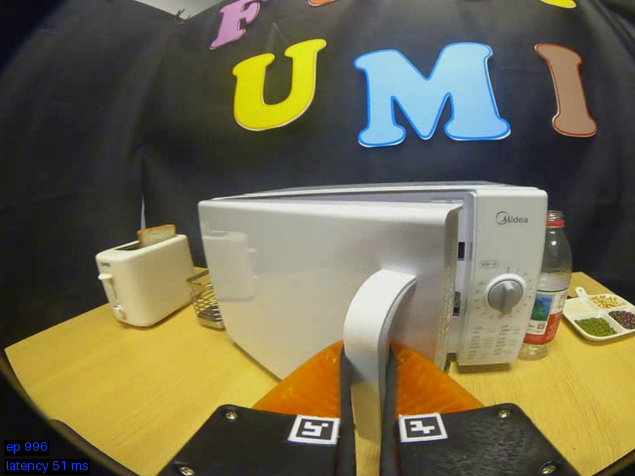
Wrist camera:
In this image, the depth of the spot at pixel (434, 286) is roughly one hundred twelve millimetres.
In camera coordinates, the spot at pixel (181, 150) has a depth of eight hundred fifteen millimetres.
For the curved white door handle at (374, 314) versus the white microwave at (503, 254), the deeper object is the white microwave.
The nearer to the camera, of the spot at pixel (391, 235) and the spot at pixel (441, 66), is the spot at pixel (391, 235).
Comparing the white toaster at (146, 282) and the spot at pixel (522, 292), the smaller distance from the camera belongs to the spot at pixel (522, 292).
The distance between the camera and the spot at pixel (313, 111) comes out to six hundred thirty-one millimetres.
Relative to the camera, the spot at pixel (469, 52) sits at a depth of four hundred forty millimetres.
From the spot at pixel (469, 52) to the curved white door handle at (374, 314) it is six hundred ninety-seven millimetres.
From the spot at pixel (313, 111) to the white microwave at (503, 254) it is five hundred eighty-nine millimetres.
